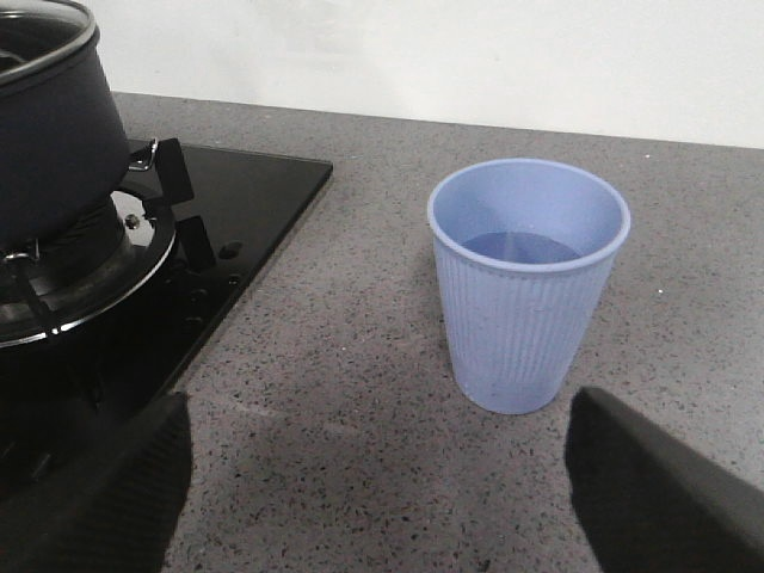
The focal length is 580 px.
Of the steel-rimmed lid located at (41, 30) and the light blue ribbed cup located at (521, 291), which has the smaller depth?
The light blue ribbed cup.
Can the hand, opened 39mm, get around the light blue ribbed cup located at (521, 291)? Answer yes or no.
No.
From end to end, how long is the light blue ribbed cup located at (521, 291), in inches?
Approx. 4.6in.
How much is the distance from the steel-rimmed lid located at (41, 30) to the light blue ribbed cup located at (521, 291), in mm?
Approx. 332mm.
